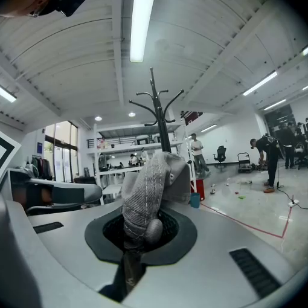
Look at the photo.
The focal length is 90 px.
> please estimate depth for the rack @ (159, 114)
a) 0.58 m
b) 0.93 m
a) 0.58 m
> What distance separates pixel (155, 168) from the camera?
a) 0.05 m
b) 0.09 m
b) 0.09 m
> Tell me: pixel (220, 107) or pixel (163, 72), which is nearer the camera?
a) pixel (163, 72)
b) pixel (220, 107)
a) pixel (163, 72)
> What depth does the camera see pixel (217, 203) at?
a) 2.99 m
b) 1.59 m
b) 1.59 m
